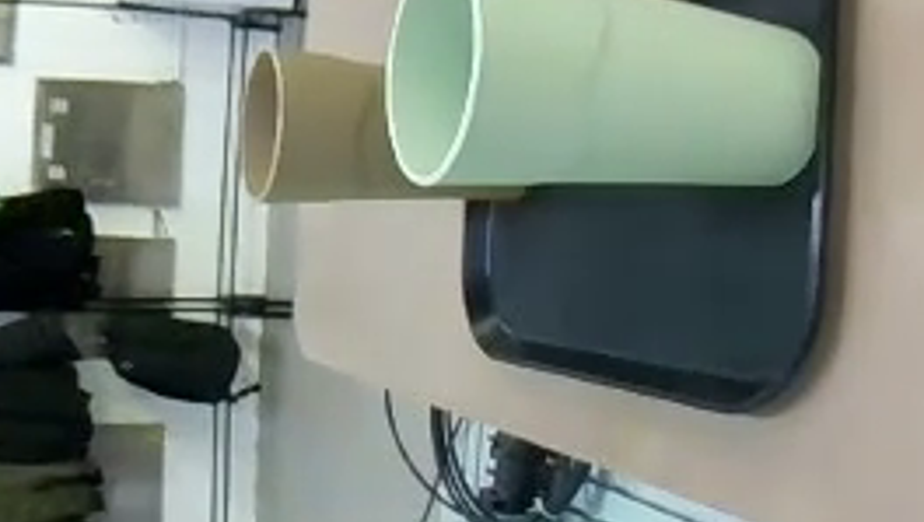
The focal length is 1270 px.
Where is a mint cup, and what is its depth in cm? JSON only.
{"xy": [526, 75], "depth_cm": 41.9}
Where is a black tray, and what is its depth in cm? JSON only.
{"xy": [673, 292], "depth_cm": 59.3}
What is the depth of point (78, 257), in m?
3.903
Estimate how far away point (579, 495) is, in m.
0.973
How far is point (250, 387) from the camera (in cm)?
430.7
